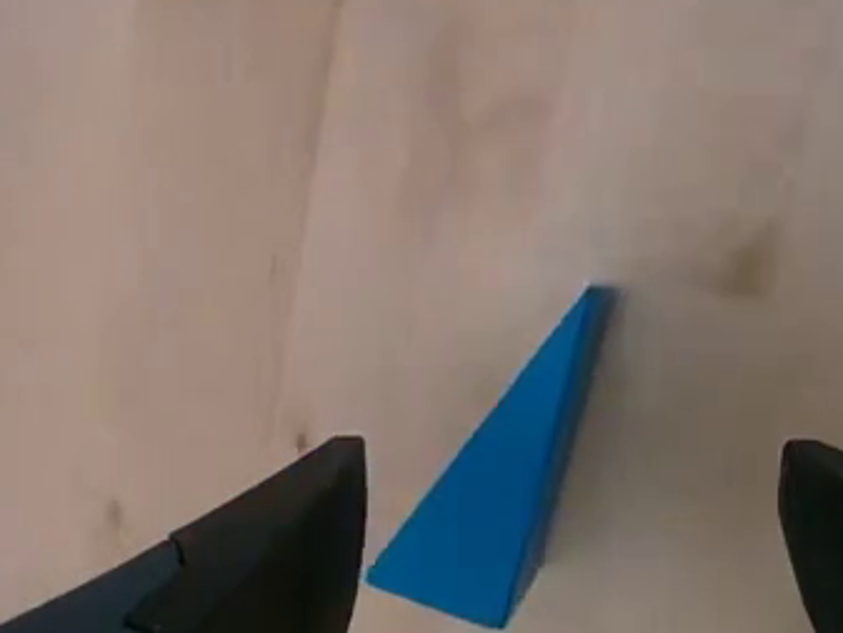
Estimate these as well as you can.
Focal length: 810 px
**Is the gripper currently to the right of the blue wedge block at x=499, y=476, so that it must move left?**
yes

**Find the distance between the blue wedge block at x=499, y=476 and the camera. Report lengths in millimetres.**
About 138mm from the camera.

